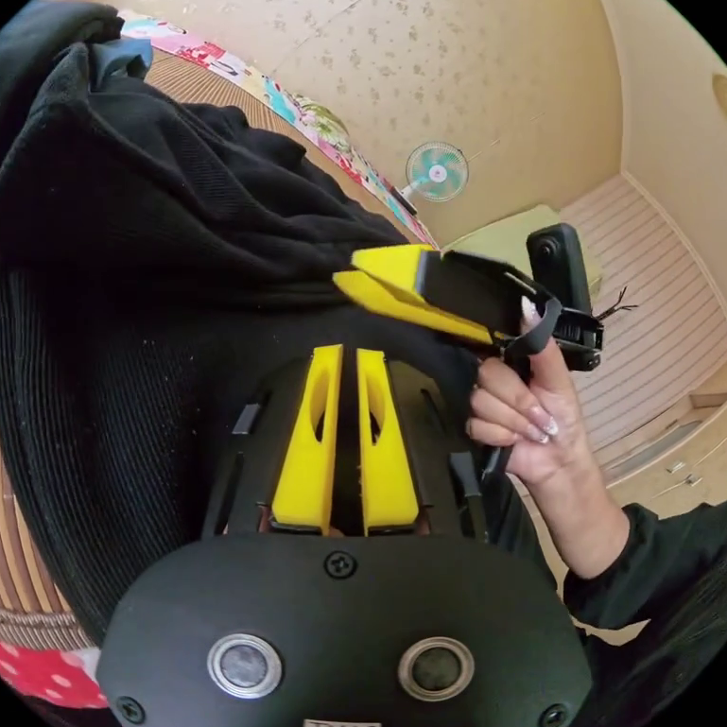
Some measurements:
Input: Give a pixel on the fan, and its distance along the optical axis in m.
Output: (437, 171), 1.09 m
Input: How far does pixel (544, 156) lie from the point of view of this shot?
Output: 1.23 m.
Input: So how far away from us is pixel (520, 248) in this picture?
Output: 1.67 m.
